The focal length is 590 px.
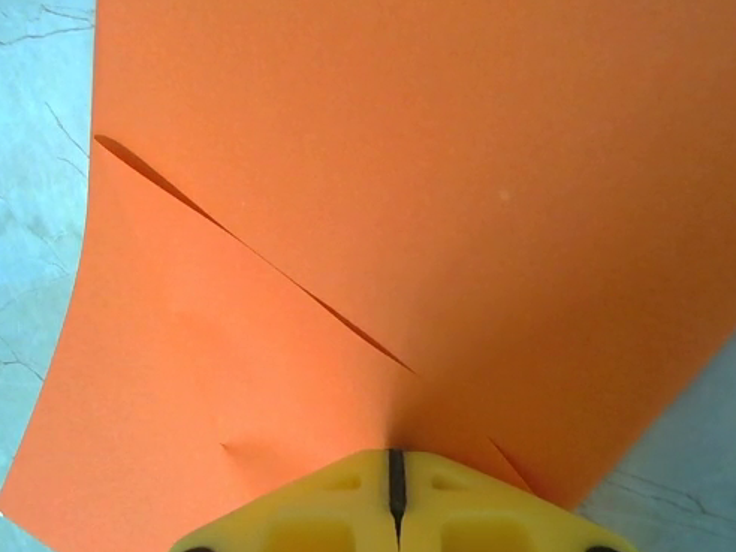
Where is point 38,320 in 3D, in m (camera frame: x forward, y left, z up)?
(0.144, 0.080, -0.011)

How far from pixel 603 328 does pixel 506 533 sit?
27mm

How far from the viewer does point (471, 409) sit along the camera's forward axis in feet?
0.267

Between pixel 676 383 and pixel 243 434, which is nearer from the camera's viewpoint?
pixel 676 383

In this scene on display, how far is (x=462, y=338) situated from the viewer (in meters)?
0.078

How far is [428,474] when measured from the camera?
8.1cm

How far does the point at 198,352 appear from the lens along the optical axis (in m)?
0.112

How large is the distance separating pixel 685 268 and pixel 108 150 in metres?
0.090

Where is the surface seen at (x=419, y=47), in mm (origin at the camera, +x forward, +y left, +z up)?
(66, -6, 26)

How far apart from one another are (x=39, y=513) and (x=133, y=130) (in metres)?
0.155

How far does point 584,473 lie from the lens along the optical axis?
76 millimetres

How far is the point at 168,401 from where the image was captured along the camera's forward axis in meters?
0.124

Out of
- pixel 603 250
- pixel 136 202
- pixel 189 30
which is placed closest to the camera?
pixel 603 250

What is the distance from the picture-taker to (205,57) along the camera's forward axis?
84mm

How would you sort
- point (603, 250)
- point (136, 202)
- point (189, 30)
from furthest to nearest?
point (136, 202), point (189, 30), point (603, 250)

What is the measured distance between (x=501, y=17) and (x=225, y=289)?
0.063 m

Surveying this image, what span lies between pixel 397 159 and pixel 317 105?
13 millimetres

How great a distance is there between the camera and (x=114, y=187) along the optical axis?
0.107 m

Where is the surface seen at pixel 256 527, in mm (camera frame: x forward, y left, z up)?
(69, 13, -29)

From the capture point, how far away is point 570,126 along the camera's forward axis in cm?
6.0

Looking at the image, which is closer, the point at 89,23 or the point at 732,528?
the point at 732,528

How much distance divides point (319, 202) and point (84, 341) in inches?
3.20

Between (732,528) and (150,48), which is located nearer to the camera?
(732,528)
